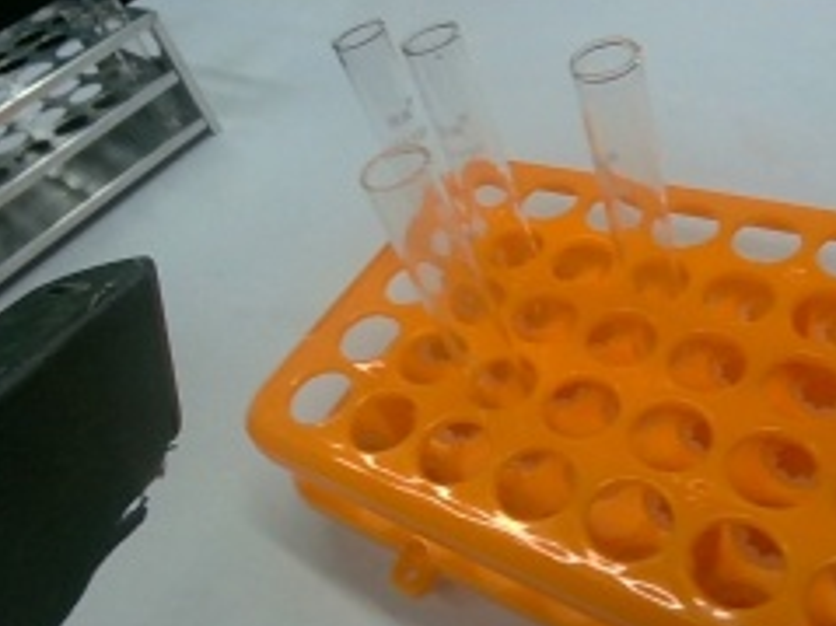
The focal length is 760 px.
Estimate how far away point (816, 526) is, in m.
0.15
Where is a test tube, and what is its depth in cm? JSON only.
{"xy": [610, 78], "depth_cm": 15.4}
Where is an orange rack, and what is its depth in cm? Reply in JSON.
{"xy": [697, 494], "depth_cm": 15.9}
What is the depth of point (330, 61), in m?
0.46
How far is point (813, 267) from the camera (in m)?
0.19
